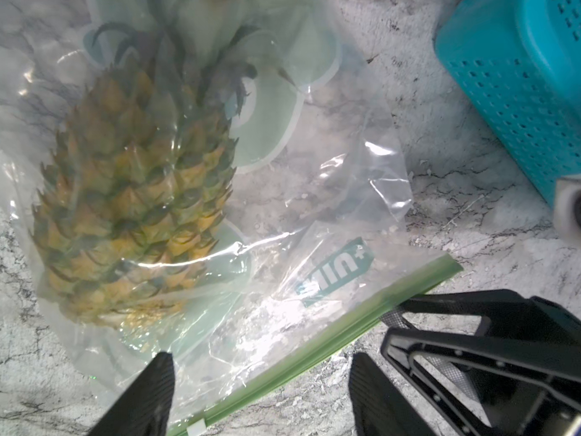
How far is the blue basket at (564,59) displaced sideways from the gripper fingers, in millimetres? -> right 151 mm
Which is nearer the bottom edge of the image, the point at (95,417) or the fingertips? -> the point at (95,417)
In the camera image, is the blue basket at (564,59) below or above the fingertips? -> above
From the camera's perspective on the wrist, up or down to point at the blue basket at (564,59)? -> up
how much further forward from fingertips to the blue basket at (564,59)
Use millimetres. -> 92 mm
